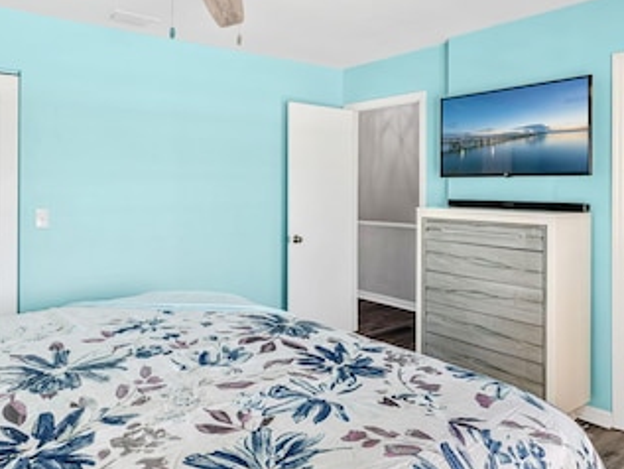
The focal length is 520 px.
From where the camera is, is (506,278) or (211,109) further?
(211,109)

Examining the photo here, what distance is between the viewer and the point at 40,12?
2.93 meters

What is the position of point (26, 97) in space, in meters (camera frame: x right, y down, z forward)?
(-1.75, -0.84, 2.94)

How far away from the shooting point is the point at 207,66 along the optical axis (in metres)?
3.76

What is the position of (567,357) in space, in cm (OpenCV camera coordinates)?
(140, 66, 310)

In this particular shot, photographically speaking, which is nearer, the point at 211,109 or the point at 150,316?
the point at 150,316

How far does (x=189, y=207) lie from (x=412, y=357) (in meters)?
2.32

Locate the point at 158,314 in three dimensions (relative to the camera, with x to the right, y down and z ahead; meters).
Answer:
(-0.73, 0.36, 2.38)

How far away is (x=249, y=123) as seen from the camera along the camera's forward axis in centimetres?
403

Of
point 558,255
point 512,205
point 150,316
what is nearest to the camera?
point 150,316

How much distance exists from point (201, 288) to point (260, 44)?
188 cm

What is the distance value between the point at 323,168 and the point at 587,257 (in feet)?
6.66

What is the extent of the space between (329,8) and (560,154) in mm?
1645

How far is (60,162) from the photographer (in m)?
3.11

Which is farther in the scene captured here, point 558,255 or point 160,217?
point 160,217

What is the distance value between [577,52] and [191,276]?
2.89 m

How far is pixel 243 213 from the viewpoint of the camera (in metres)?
4.06

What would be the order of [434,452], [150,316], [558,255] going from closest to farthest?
[434,452], [150,316], [558,255]

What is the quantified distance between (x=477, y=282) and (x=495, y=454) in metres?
2.17

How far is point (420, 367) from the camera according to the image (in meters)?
1.79

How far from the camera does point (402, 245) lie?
604 centimetres

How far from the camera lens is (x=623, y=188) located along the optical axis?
3.08 m

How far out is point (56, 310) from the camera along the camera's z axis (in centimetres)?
242
